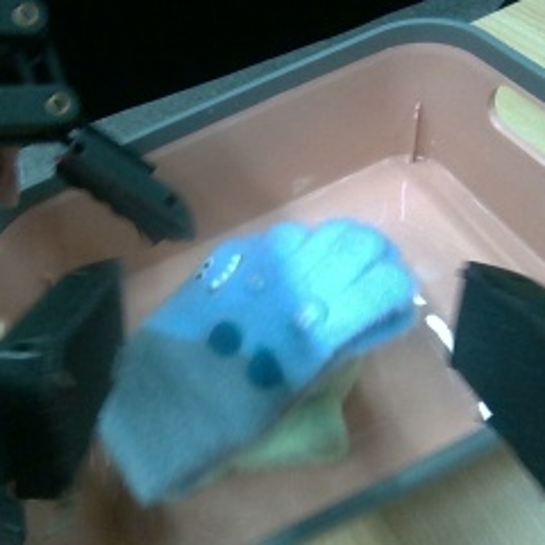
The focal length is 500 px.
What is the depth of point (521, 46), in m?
0.35
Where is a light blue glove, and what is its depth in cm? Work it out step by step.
Location: (296, 298)
Endpoints: (104, 442), (381, 236)
Span in pixels = √((381 − 104)² + (442 − 236)²) = 345 px
Physical span ≈ 12.6 cm
Distance from the camera = focal length × physical span ÷ span in pixels = 500 × 12.6 ÷ 345 = 18.3 cm
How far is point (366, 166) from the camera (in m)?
0.31
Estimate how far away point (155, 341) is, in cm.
19.6
